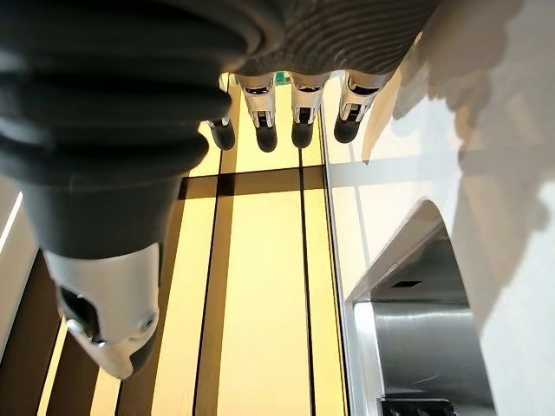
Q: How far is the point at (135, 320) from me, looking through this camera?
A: 7.0 centimeters.
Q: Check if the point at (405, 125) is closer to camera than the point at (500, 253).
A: Nope.
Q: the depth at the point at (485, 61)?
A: 6.0 centimeters.
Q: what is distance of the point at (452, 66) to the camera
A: 7.2 centimeters.
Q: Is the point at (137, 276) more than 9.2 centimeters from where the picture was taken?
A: Nope.
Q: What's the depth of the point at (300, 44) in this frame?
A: 7.2 centimeters.
